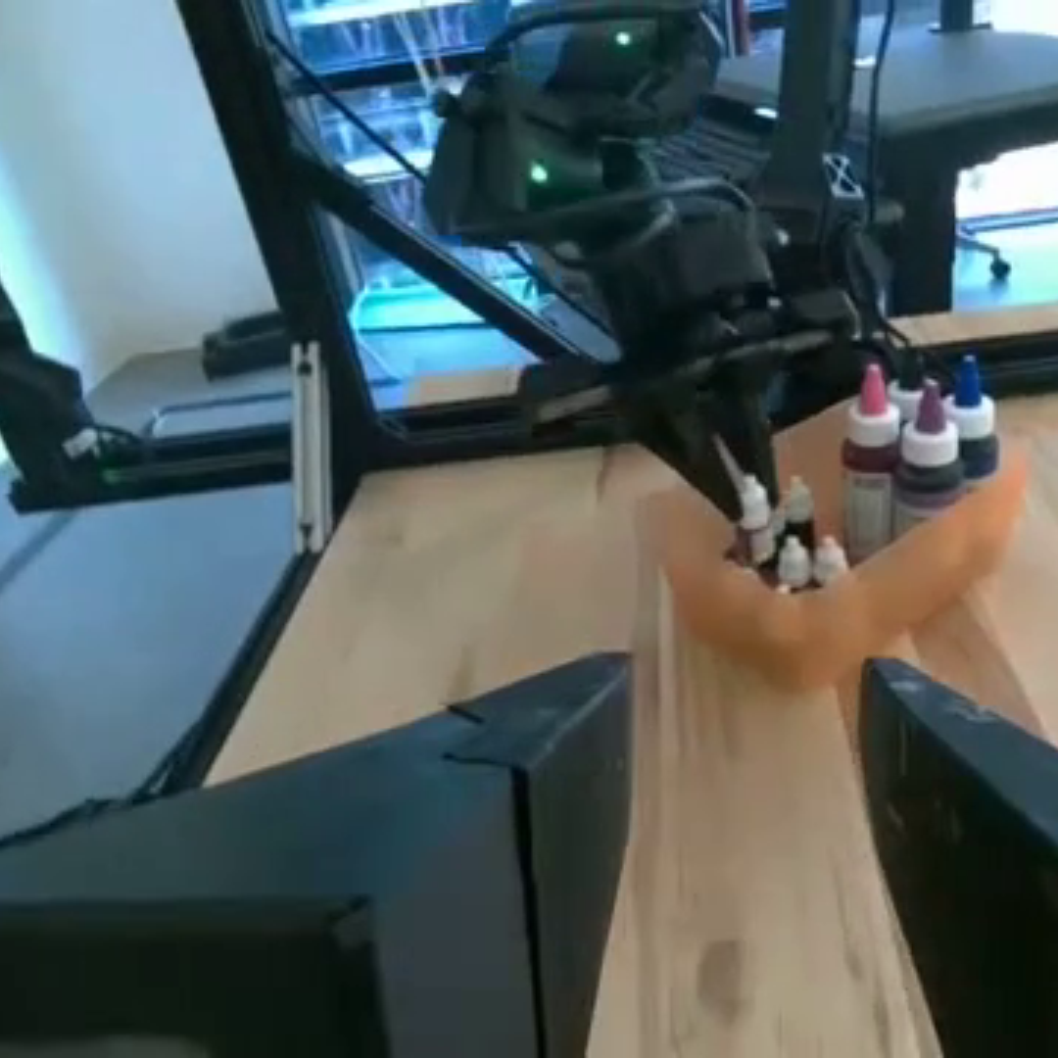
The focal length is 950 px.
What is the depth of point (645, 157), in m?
0.457
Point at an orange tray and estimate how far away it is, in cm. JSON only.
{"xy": [809, 633], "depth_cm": 45.3}
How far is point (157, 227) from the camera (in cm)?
329.9
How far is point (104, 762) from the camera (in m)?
1.721
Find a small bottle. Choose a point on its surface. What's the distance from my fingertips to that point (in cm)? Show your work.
Where the fingertips would meet: pixel (762, 691), depth: about 10.9 cm
Small bottle: pixel (927, 486), depth: about 47.8 cm
Ahead = object depth - fingertip depth = 47.8 - 10.9 = 36.9 cm
Right of the fingertips: about 11.9 cm
Down from the fingertips: about -4.0 cm
Distance = sqrt(ahead^2 + right^2 + down^2) = sqrt(36.9^2 + 11.9^2 + (-4.0)^2) = 39.0 cm
